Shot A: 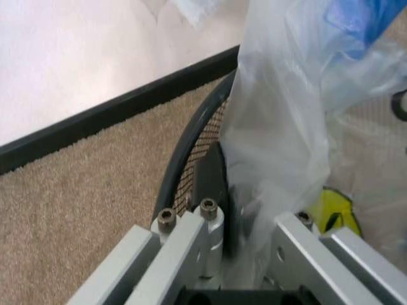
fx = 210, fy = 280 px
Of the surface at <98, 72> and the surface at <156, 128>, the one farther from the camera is the surface at <156, 128>.
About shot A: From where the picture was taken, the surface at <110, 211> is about 36.0 centimetres away.
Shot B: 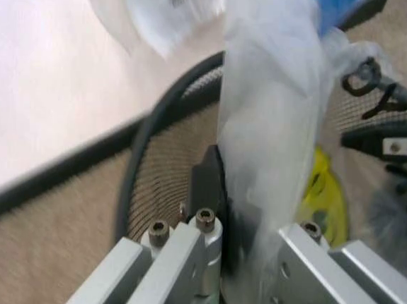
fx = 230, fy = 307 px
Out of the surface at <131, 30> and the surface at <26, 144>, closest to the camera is the surface at <131, 30>.
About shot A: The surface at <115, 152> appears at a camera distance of 39.1 centimetres.
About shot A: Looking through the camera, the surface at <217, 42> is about 38.6 centimetres away.
